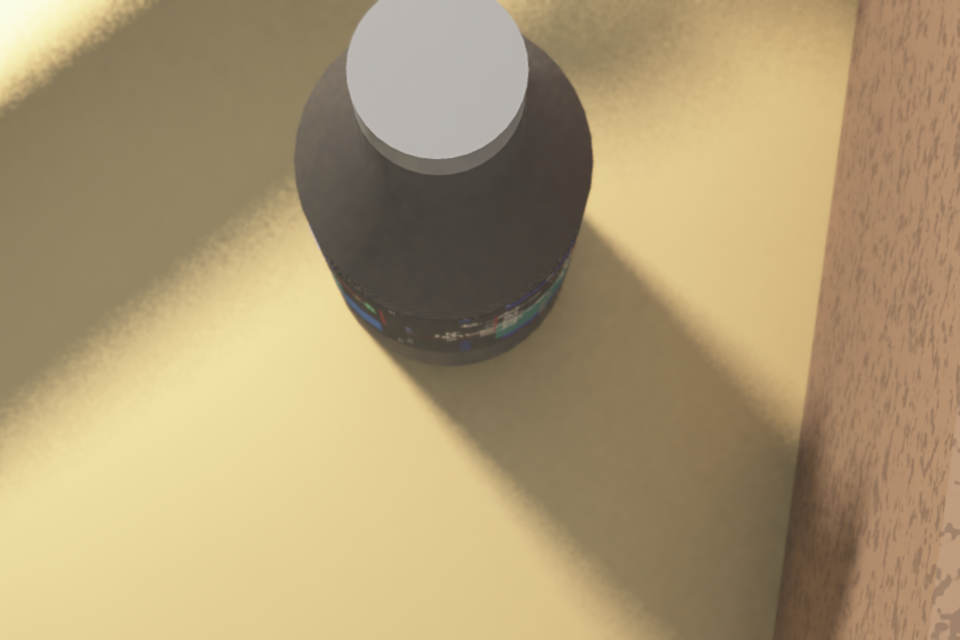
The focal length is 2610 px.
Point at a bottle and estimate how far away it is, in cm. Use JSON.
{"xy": [445, 178], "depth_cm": 45.2}
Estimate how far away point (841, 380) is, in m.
0.59
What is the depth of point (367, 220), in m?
0.50
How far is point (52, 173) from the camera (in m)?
0.66
